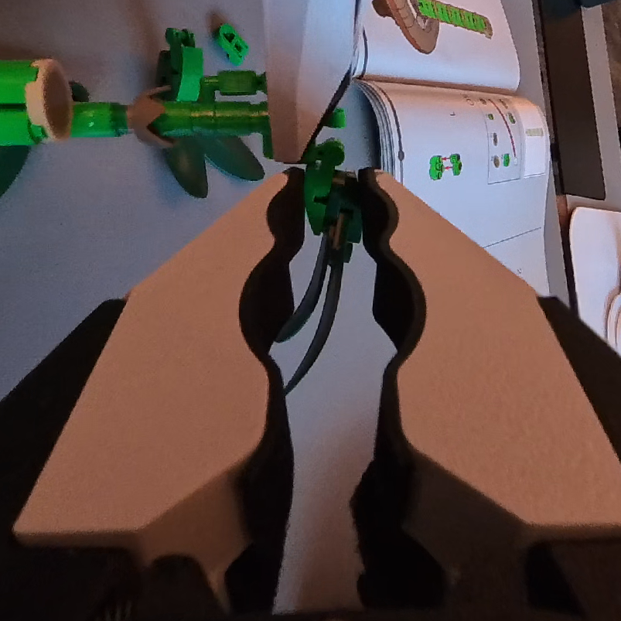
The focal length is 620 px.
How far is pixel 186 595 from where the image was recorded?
2.46 inches

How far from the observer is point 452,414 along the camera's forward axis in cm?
7.8

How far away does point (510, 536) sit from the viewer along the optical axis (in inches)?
2.62

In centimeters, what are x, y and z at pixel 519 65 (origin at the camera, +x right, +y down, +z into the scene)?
(14.8, -17.3, 41.0)

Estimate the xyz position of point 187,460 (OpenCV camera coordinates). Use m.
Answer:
(-0.014, 0.016, 0.074)

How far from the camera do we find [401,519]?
79 millimetres

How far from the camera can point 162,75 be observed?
195 mm

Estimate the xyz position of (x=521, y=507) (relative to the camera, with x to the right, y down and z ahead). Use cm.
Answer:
(2.3, 2.0, 6.8)

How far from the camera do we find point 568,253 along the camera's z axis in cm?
46.1

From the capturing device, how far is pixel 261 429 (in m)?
0.077

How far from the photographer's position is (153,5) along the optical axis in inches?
7.84

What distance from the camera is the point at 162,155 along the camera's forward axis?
20.0 centimetres

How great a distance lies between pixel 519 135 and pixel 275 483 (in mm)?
332
